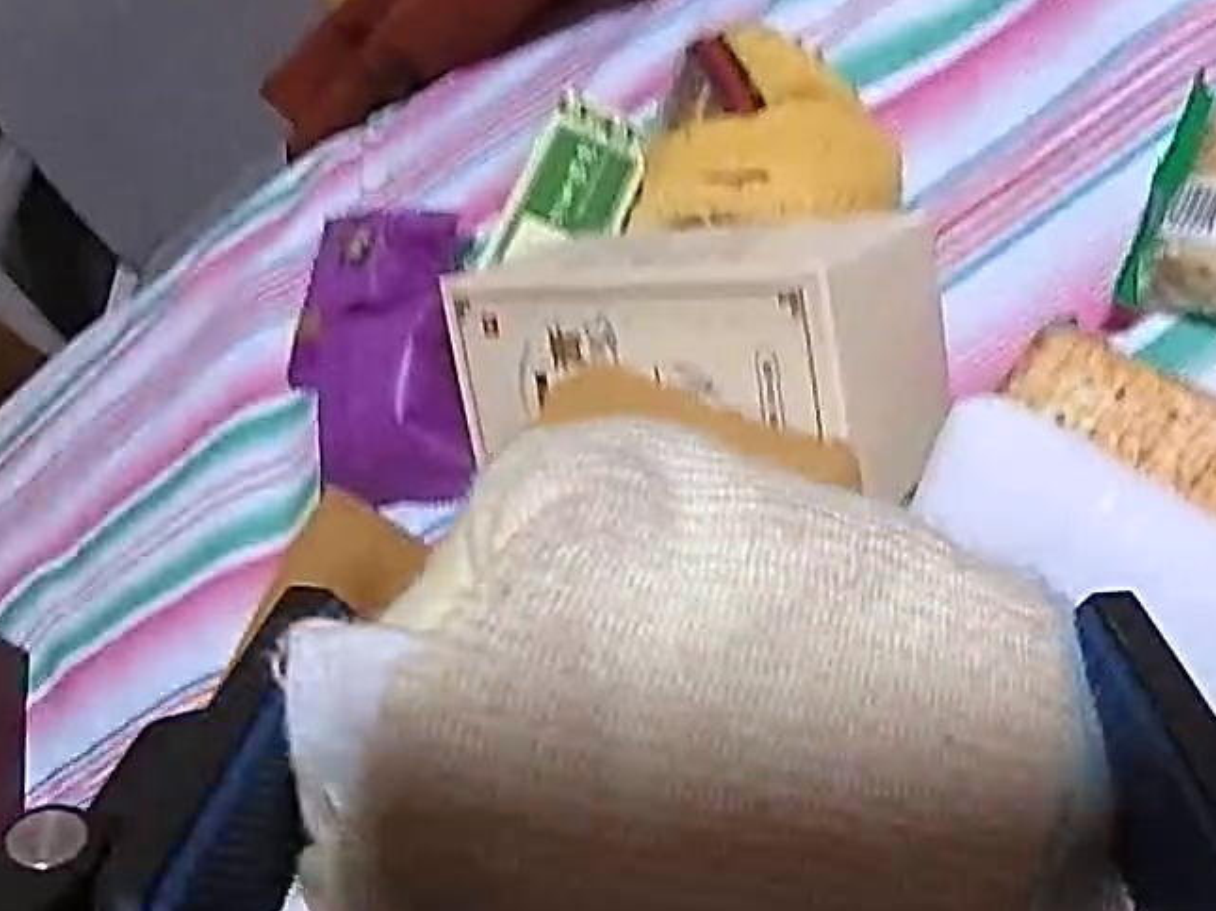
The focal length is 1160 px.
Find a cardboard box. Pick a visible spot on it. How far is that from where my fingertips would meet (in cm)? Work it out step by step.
Where the fingertips would meet: pixel (714, 612), depth ≈ 12.9 cm
Cardboard box: pixel (711, 359), depth ≈ 20.9 cm
Forward = object depth − fingertip depth = 20.9 − 12.9 = 8.0 cm
Right of the fingertips ≈ 0.0 cm
Down from the fingertips ≈ -2.4 cm
Straight-line distance = √(forward² + right² + down²) = √(8.0² + 0.0² + (-2.4)²) = 8.4 cm
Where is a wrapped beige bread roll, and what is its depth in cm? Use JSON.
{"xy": [711, 761], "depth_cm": 8.6}
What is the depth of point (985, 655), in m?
0.09
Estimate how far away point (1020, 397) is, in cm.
22.0
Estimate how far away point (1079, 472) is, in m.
0.17
